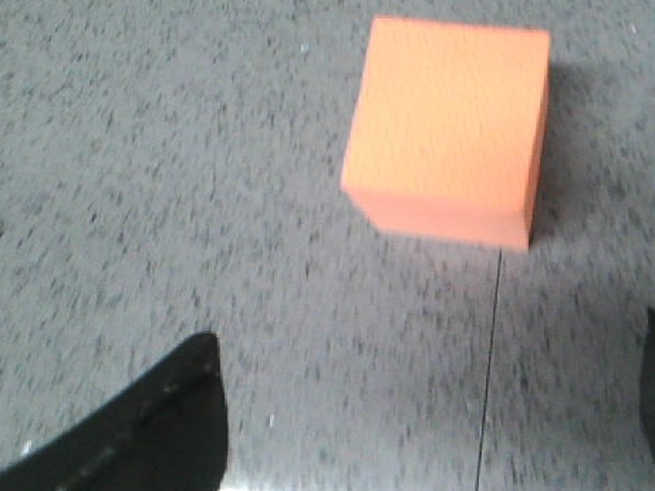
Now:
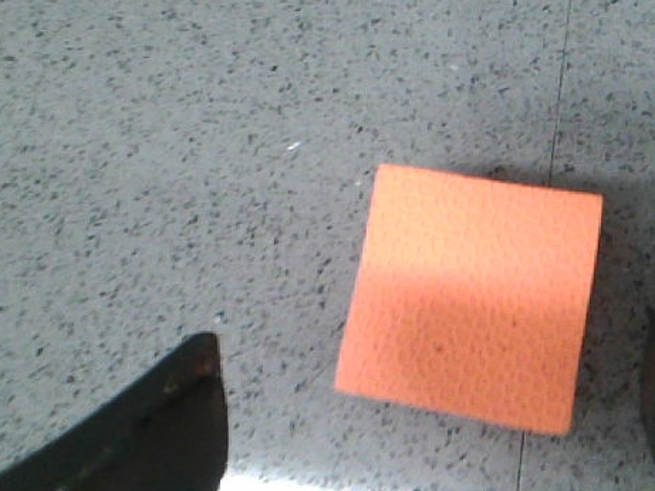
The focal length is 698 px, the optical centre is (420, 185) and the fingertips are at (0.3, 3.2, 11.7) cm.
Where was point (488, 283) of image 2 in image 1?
[461, 101]
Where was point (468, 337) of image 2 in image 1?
[445, 144]
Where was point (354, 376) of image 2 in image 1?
[356, 174]
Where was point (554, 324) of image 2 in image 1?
[513, 131]
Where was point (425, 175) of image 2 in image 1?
[410, 23]
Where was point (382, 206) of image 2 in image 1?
[377, 48]
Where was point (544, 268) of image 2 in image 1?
[505, 89]
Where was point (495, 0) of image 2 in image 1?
out of view
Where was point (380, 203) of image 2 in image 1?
[375, 46]
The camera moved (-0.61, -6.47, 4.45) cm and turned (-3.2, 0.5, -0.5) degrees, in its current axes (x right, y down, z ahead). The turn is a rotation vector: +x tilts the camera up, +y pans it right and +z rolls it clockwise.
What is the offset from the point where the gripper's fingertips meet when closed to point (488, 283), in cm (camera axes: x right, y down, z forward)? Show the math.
Match in image 1: (461, 101)
Lens distortion: small
Without the rotation = (461, 101) rotated by (3.2, -0.5, 0.5) degrees = (456, 62)
Shift in y = 62 - 283 = -221 px
Pixels from centre = 62 - 185 = -123 px
Depth = (focal length * move down - pixels from centre * move ahead) / shift = (698 * (-6.47) - (-123) * 4.45) / (-221) = (-4516.06 - (-547.35)) / (-221) = -3968.71 / (-221) = 18.0 cm
Right of the camera = (x - centre x) * depth / focal length = (488 - 420) * 18.0 / 698 = 1.8 cm
Down from the camera = (y - centre y) * depth / focal length = (283 - 185) * 18.0 / 698 = 2.5 cm
Offset = (right, down, depth) - fingertips = (1.8, 2.5, 18.0) - (0.3, 3.2, 11.7) = (1.5, -0.7, 6.3) cm
Would the fingertips close on that exact spot? no
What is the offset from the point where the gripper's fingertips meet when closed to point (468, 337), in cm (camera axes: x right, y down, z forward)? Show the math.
Match in image 1: (445, 144)
Lens distortion: small
Without the rotation = (445, 144) rotated by (3.2, -0.5, 0.5) degrees = (440, 105)
Shift in y = 105 - 337 = -232 px
Pixels from centre = 105 - 185 = -80 px
Depth = (focal length * move down - pixels from centre * move ahead) / shift = (698 * (-6.47) - (-80) * 4.45) / (-232) = (-4516.06 - (-356)) / (-232) = -4160.06 / (-232) = 17.9 cm
Right of the camera = (x - centre x) * depth / focal length = (468 - 420) * 17.9 / 698 = 1.2 cm
Down from the camera = (y - centre y) * depth / focal length = (337 - 185) * 17.9 / 698 = 3.9 cm
Offset = (right, down, depth) - fingertips = (1.2, 3.9, 17.9) - (0.3, 3.2, 11.7) = (0.9, 0.7, 6.2) cm
Would the fingertips close on that exact spot? no
